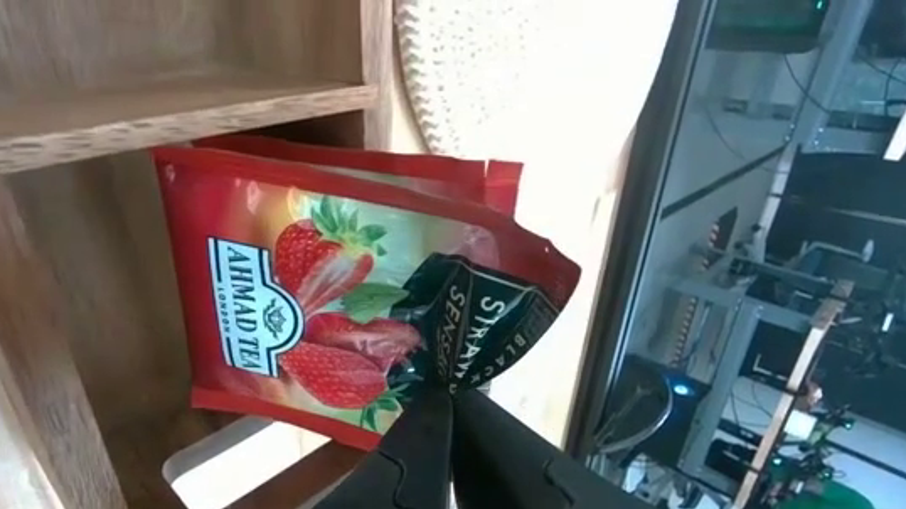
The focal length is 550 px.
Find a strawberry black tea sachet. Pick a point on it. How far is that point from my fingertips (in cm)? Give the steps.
Where the fingertips would meet: pixel (447, 400), depth ≈ 10.9 cm
Strawberry black tea sachet: pixel (369, 283), depth ≈ 10.1 cm
Forward = object depth - fingertip depth = 10.1 - 10.9 = -0.8 cm
Right of the fingertips ≈ -1.5 cm
Down from the fingertips ≈ -2.3 cm
Total distance = √(forward² + right² + down²) = √((-0.8)² + (-1.5)² + (-2.3)²) = 2.9 cm
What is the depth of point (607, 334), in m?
0.387
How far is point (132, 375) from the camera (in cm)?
13.7
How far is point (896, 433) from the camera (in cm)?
276.8
